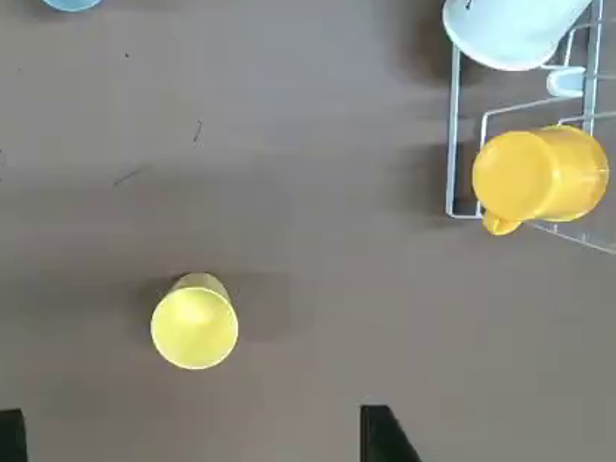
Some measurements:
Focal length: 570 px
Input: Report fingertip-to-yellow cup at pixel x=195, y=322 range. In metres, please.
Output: 0.366
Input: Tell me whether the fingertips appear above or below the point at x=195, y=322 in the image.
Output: below
